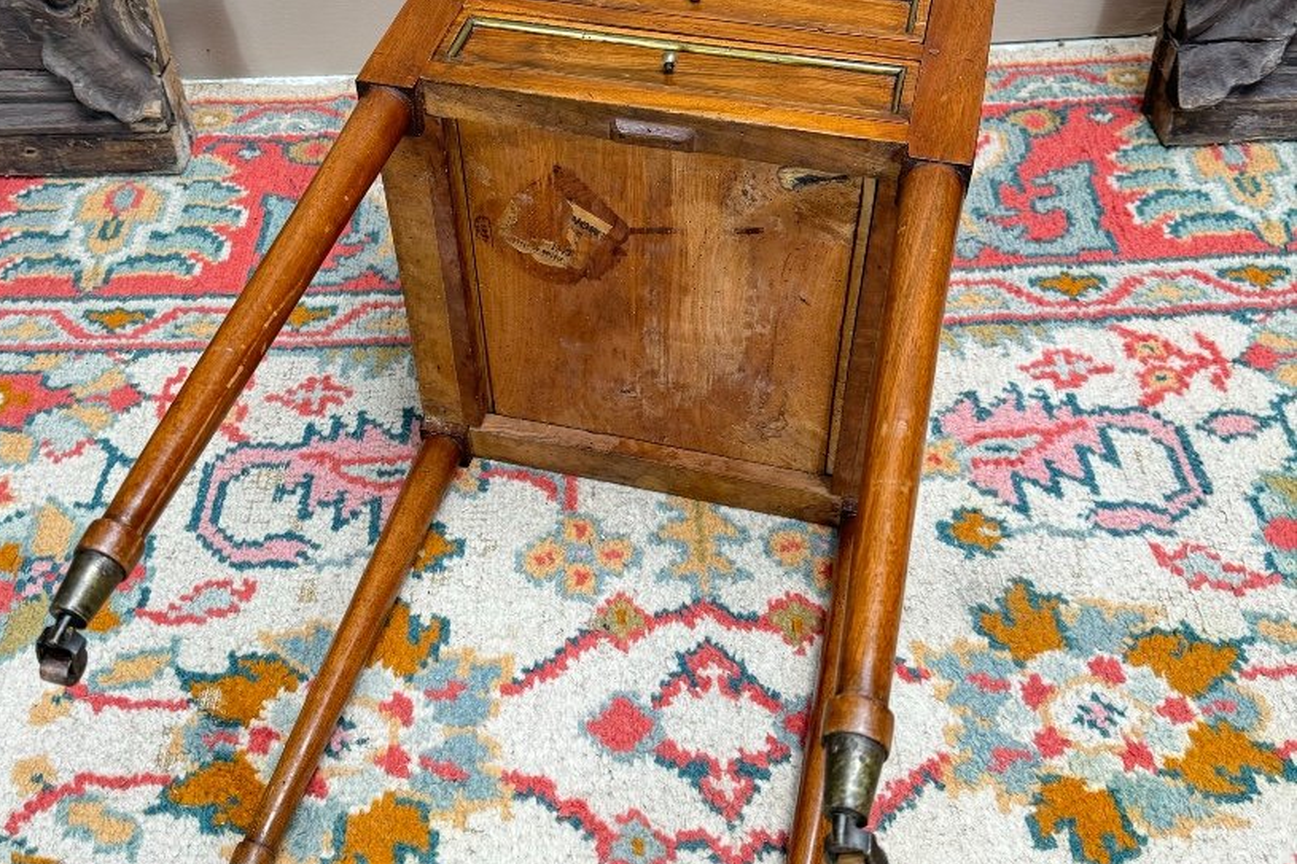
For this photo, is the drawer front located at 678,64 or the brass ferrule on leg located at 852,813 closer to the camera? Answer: Should be the brass ferrule on leg.
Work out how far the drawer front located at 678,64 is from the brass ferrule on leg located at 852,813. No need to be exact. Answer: That's roughly 0.50 m.
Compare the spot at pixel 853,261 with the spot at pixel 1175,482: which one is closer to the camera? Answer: The spot at pixel 853,261 sits closer.
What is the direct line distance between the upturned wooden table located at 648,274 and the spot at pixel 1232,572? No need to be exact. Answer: Just about 0.49 m.
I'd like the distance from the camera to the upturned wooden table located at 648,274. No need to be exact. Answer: I'd say 1.19 m.
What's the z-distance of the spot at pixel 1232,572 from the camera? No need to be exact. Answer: The depth is 1.30 m.
